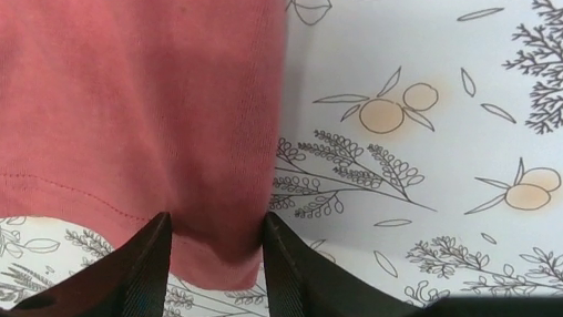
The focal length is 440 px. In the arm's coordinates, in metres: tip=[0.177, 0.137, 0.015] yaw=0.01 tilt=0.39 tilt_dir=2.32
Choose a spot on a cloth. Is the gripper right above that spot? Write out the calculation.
Cloth: pixel (75, 50)
Going straight down, the gripper lands at: (215, 221)
Error right in the image ≈ -0.044 m
Error up in the image ≈ 0.055 m
Image right, in the arm's axes = (cos(yaw), sin(yaw)) = (cos(0.01), sin(0.01)) = (1.000, 0.010)
Image up, in the arm's axes = (-sin(yaw), cos(yaw)) = (-0.010, 1.000)
Move = error right * image right + error up * image up = -0.044 * (1.000, 0.010) + 0.055 * (-0.010, 1.000) = (-0.045, 0.055) m
New position = tip + move = (0.177, 0.137) + (-0.045, 0.055) = (0.132, 0.192) m
Length of the move = sqrt((-0.045)^2 + 0.055^2) = 0.071 m
Lined up (within 0.02 m)? 0.071 >= 0.02, so no
